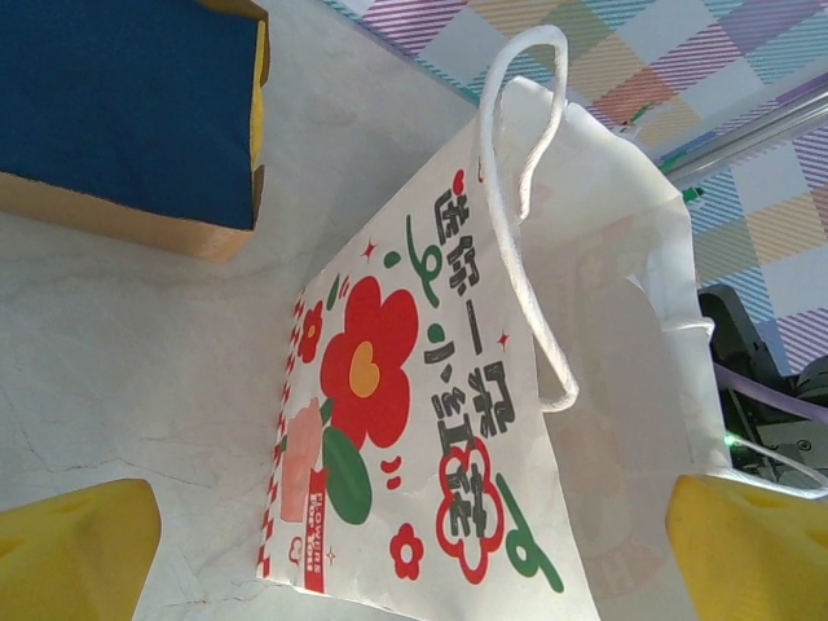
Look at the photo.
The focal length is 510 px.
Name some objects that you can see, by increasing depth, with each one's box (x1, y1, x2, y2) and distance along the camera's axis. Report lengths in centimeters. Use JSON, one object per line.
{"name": "white floral paper bag", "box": [259, 27, 598, 621], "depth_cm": 21.5}
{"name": "checkered cloth", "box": [323, 0, 828, 373], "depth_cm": 69.6}
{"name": "metal pole", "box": [666, 84, 828, 189], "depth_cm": 74.7}

